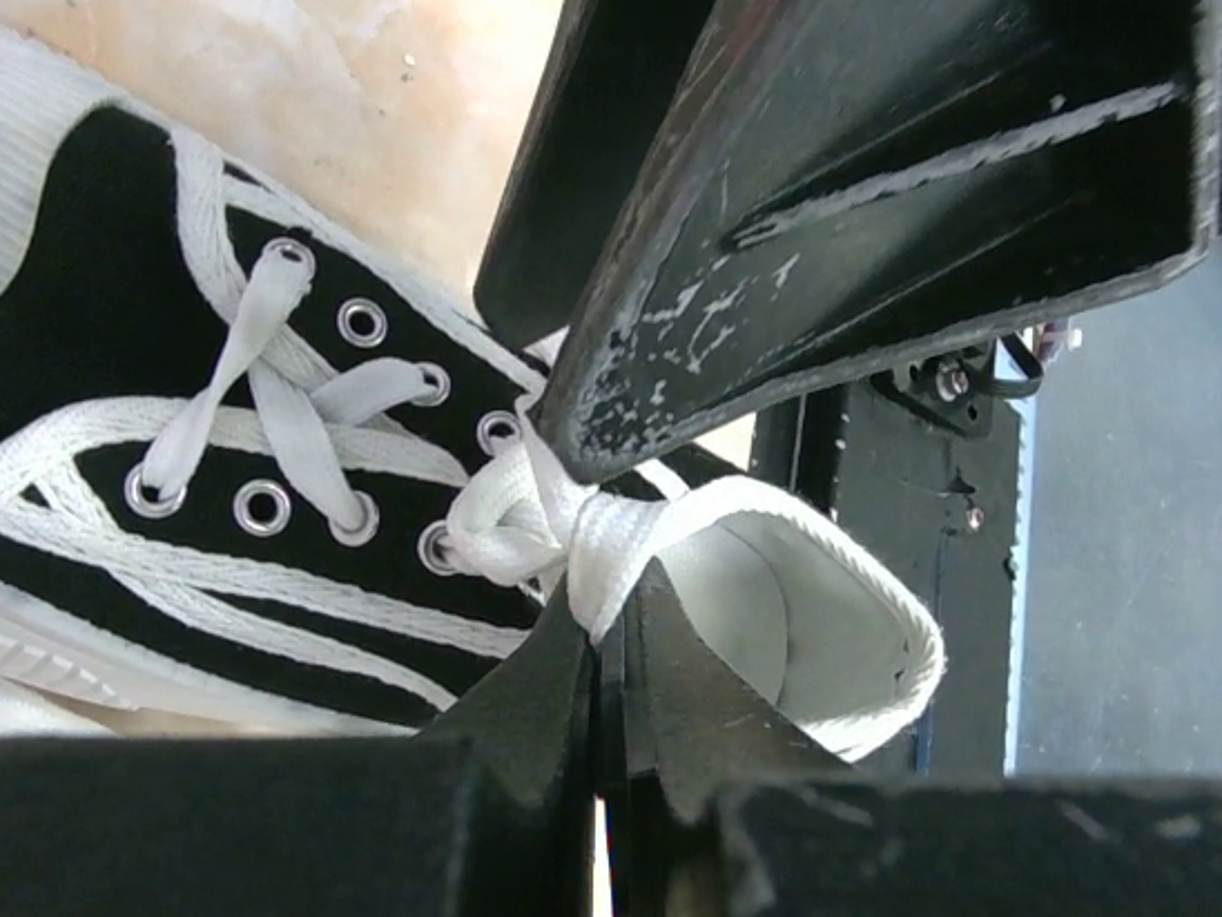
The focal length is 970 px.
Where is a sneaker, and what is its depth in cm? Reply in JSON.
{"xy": [72, 409], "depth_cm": 14.2}
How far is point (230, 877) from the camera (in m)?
0.03
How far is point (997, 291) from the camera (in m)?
0.12
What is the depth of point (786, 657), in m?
0.23
